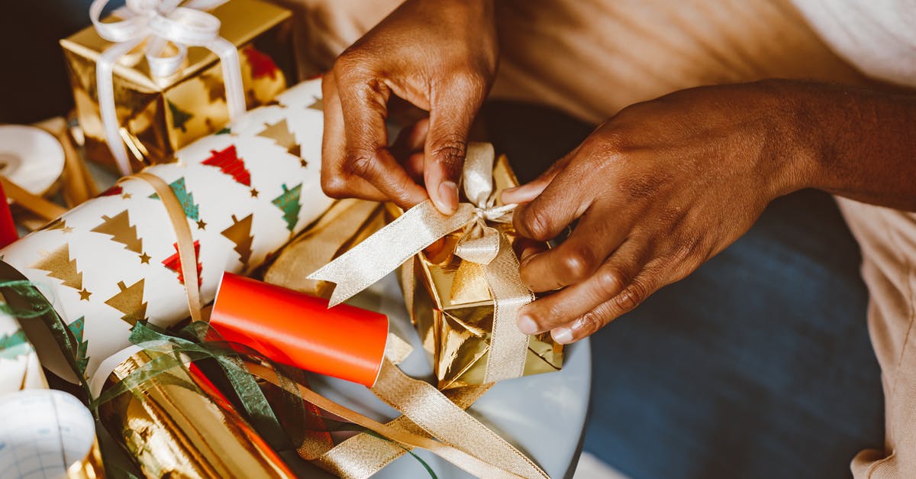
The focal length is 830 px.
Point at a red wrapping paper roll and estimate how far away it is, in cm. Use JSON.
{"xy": [301, 329], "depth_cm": 50.1}
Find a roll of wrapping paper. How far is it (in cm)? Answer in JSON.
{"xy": [182, 425], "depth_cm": 44.0}
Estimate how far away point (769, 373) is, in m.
0.651
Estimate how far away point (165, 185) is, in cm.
53.3
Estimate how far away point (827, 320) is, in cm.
67.1
